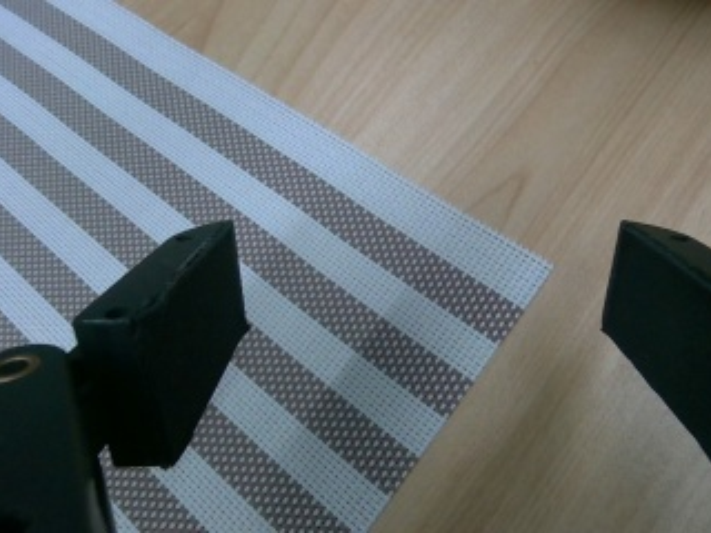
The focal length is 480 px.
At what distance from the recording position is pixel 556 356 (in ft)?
0.387

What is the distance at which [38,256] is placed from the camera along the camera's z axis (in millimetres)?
162

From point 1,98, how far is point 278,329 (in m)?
0.147

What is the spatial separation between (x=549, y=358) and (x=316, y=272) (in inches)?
2.64

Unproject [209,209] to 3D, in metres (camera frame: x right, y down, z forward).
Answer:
(-0.045, -0.018, 0.154)

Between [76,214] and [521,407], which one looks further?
[76,214]

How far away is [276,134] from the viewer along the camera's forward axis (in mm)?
158

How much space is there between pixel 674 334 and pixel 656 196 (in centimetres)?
6.5

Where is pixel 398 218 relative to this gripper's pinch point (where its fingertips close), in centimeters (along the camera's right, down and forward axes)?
(-0.1, -0.9, 3.2)

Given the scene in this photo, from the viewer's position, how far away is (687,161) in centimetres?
12.7

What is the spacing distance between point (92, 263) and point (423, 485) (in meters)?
0.119

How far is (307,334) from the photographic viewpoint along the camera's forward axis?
134 millimetres

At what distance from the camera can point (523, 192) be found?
13.4cm

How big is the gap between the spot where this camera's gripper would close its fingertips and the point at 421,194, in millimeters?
38

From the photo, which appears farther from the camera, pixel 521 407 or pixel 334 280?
pixel 334 280

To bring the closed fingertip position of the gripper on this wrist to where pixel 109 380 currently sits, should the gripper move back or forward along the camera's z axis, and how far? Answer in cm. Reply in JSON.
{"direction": "back", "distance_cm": 3.6}

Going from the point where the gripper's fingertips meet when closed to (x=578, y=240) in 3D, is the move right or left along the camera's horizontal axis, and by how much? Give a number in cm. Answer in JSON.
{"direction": "right", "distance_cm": 4.7}

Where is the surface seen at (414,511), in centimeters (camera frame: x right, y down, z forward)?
(1.4, 5.9, 11.4)

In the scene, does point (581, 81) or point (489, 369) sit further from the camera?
point (581, 81)

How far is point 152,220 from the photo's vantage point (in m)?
0.157

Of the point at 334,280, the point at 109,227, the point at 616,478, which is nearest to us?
the point at 616,478

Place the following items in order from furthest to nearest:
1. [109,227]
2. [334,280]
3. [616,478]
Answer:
[109,227]
[334,280]
[616,478]

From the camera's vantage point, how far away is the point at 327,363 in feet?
0.426

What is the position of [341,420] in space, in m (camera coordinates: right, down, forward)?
(-0.003, 0.039, 0.124)

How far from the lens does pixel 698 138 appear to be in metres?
0.128

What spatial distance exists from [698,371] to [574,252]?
0.058 meters

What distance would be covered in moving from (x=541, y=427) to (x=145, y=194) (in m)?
0.137
